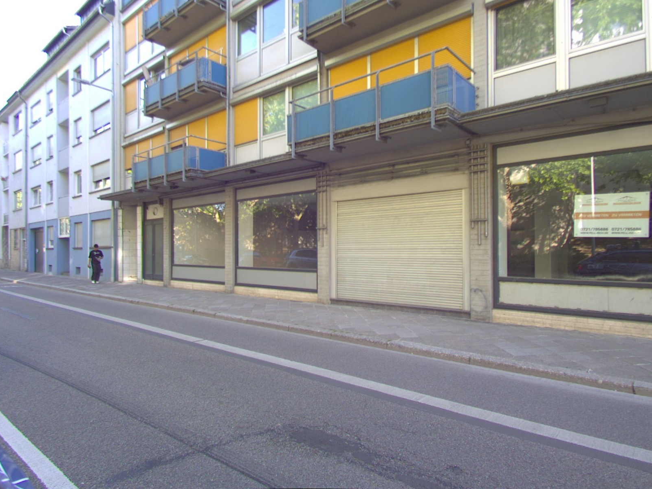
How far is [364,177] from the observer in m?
9.86

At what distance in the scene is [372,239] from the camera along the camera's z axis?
31.9 ft

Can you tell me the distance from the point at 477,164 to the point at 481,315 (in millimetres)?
2865

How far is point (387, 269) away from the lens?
948 cm

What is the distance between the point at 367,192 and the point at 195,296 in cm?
656

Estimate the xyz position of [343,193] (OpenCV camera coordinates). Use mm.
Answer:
(442, -1240, 10252)

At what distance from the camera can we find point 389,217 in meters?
9.44

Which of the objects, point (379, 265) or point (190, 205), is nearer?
point (379, 265)

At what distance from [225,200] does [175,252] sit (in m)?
4.07

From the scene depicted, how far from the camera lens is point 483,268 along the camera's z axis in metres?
8.00

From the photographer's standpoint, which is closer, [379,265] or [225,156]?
[379,265]

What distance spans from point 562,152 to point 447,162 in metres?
2.06

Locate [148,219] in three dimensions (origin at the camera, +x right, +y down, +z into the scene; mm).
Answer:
(-7440, -1042, 16760)

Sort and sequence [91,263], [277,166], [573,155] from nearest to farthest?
[573,155]
[277,166]
[91,263]

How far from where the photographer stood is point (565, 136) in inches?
285

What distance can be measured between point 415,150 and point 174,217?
1048 centimetres

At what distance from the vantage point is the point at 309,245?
2190 centimetres

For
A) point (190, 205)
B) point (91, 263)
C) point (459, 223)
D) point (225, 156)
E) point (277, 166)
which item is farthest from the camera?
point (91, 263)

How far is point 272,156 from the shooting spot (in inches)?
470

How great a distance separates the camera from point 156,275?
53.1ft

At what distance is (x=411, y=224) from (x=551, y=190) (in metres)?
5.53

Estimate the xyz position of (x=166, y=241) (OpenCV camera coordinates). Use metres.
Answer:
(-6.18, -0.14, 15.55)

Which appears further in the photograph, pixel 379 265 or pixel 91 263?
pixel 91 263
